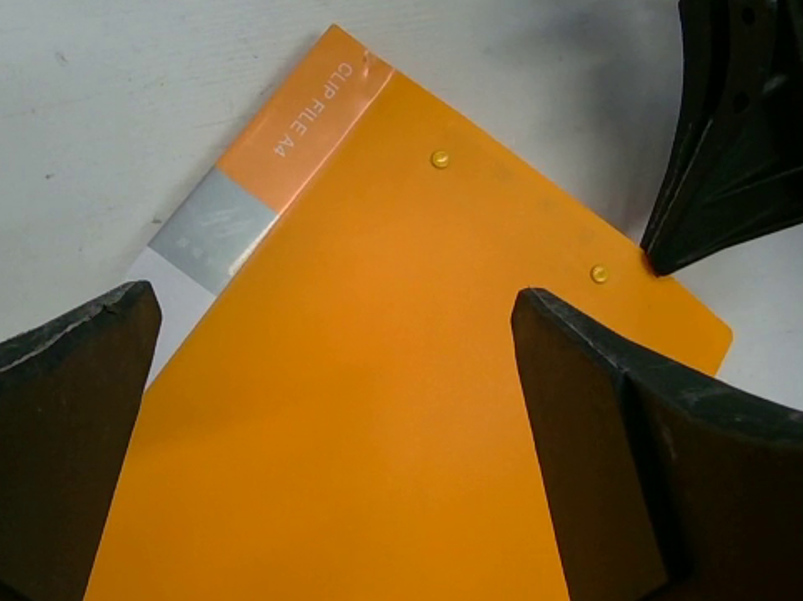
- How far does the hand have to reach forward to get level with the orange plastic clip folder seen at (x=332, y=463), in mm? Return JSON.
- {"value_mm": 10}
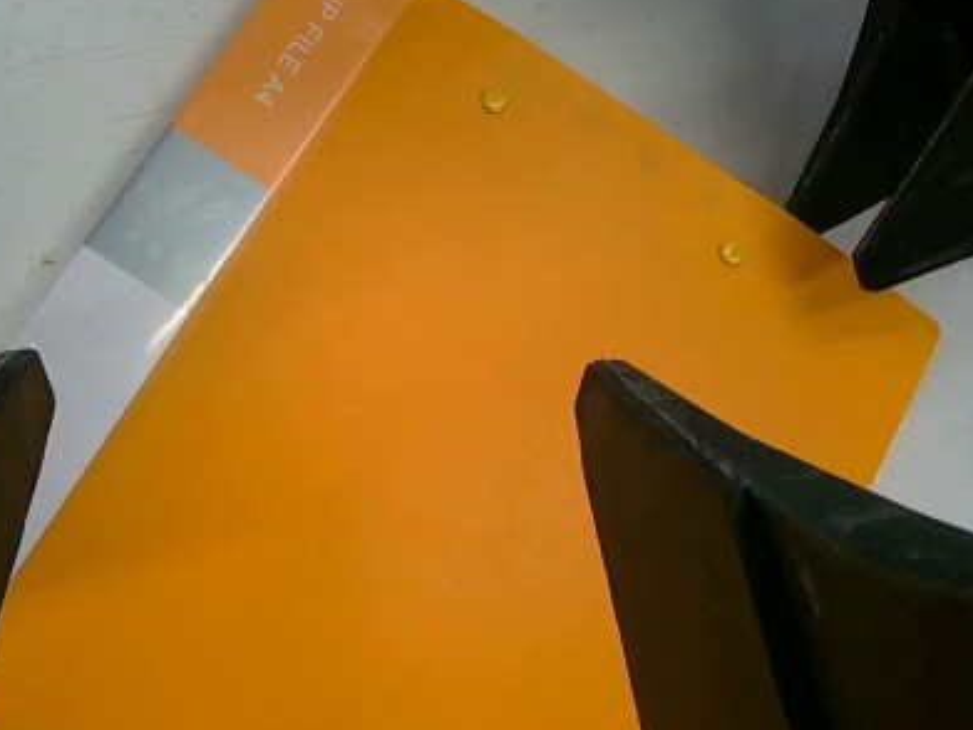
- How far does the hand have to reach forward to get level with the orange plastic clip folder seen at (x=309, y=626), in mm? Return JSON.
- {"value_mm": 12}
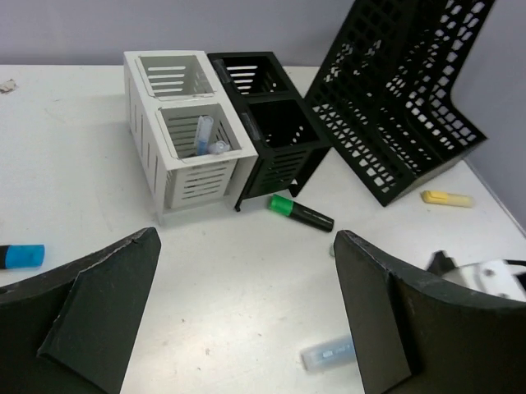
- How far does the hand have to reach forward to get level with the blue-capped marker seen at (x=15, y=256), in mm? Return JSON.
- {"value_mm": 90}
